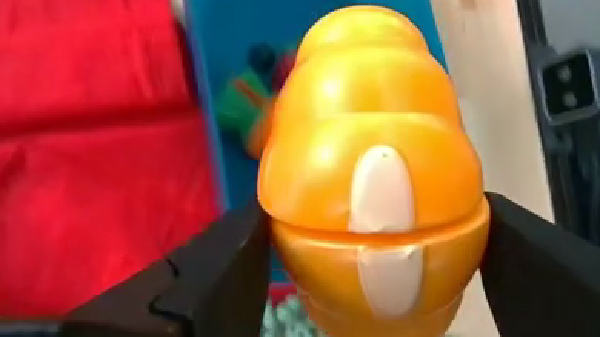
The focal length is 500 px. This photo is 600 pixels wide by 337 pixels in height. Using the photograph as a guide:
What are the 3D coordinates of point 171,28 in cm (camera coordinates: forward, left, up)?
(28.4, 7.3, 8.0)

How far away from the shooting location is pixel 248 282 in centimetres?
8.6

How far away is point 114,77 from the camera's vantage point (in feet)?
0.89

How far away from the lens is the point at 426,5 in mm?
261

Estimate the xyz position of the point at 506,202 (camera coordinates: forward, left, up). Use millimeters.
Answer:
(99, -42, -7)

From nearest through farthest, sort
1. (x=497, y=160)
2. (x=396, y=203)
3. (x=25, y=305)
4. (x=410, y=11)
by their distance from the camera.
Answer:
(x=396, y=203) → (x=25, y=305) → (x=410, y=11) → (x=497, y=160)

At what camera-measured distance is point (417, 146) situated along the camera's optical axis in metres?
0.08

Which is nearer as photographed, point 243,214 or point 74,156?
point 243,214

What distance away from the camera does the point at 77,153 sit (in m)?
0.27

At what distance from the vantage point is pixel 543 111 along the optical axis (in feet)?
1.14

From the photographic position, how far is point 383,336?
0.09 meters

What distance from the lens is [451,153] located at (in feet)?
0.28

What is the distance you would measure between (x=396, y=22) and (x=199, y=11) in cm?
22.5

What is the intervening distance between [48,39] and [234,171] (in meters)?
0.12

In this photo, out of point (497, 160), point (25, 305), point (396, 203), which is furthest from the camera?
point (497, 160)

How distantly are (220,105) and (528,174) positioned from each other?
220 millimetres

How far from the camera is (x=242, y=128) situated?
266 mm

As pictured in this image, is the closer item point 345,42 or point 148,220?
point 345,42

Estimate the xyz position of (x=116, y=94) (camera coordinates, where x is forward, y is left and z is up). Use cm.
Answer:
(27.1, 9.7, 4.0)

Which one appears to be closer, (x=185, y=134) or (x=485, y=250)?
(x=485, y=250)

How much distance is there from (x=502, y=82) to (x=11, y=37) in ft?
1.01

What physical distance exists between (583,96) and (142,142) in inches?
10.81

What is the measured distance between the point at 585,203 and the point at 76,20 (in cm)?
34.7
